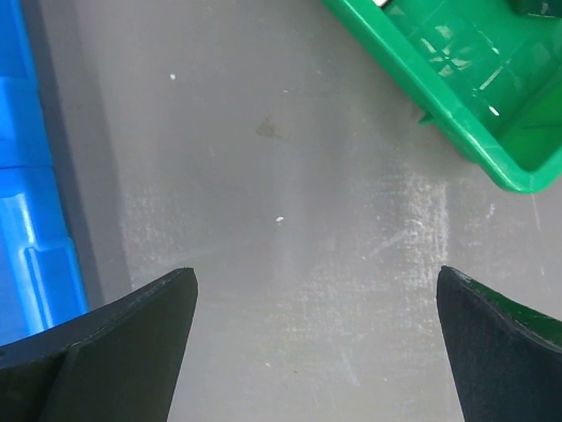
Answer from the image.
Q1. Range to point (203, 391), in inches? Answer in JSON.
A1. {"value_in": 10.9}

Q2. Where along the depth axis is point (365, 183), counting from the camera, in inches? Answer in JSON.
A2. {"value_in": 10.4}

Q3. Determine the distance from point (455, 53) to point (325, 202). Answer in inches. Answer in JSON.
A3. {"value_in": 4.8}

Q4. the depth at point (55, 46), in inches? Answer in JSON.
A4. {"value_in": 9.9}

